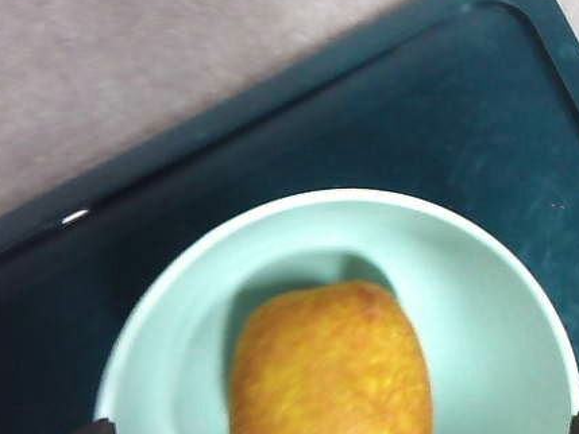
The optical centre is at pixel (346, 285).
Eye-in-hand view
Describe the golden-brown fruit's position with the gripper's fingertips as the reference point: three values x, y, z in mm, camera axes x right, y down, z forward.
(-5, 2, 35)
